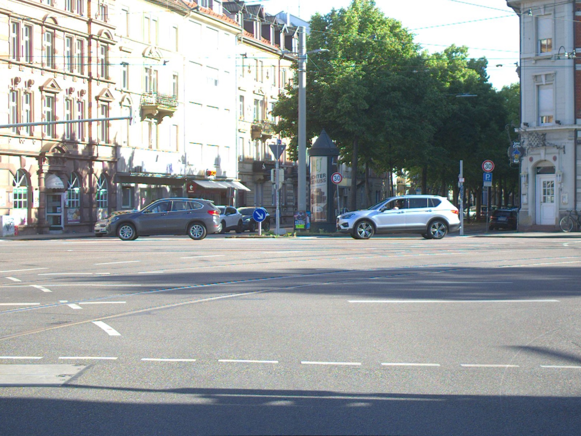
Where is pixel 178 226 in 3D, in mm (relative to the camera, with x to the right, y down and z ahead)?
(-4277, 302, 47413)

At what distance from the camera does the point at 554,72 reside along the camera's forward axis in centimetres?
5848

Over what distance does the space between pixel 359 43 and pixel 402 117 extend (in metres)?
4.70

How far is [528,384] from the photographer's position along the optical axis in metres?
9.96

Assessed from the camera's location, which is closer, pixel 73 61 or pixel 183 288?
pixel 183 288

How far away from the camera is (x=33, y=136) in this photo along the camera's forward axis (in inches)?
2597

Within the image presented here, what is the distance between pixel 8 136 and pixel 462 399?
56451 millimetres

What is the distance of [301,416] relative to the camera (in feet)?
27.5

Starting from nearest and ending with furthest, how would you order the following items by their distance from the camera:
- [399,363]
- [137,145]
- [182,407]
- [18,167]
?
[182,407] < [399,363] < [18,167] < [137,145]

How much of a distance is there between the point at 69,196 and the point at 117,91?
843cm

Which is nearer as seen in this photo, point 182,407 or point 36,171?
point 182,407

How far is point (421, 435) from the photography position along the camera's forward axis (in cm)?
789

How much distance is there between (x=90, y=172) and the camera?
72763 mm

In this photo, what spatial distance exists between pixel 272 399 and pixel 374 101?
58481mm

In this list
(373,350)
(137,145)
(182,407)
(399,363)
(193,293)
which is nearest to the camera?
(182,407)

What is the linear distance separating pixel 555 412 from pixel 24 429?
367 centimetres

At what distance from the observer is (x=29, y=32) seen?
6590 centimetres

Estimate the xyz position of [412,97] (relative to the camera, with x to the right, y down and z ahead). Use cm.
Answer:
(679, -664, 6906)

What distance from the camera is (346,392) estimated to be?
9432mm

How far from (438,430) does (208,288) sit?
11.2 metres

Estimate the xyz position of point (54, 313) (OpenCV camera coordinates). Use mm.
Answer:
(-2865, 1143, 15121)

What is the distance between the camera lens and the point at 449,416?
8.51m

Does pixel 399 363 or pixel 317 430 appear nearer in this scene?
pixel 317 430
